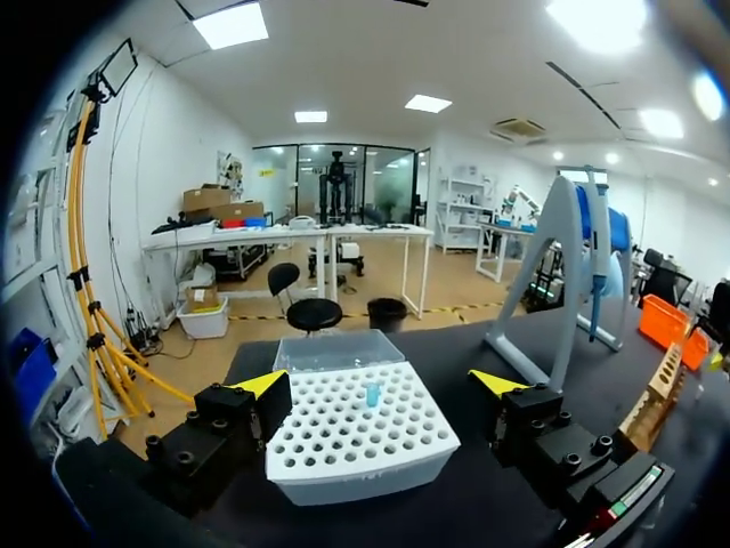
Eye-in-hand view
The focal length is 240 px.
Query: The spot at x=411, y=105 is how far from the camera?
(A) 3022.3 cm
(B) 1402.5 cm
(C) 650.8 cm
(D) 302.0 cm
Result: (D)
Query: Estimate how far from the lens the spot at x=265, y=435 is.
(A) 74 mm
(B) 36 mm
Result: (A)
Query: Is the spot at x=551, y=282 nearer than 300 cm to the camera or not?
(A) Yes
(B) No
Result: (A)
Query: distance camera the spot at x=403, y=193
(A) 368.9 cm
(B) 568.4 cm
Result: (B)
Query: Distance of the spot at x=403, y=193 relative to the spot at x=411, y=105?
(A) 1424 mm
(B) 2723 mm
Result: (B)
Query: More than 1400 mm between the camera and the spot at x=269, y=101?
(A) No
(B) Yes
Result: (B)
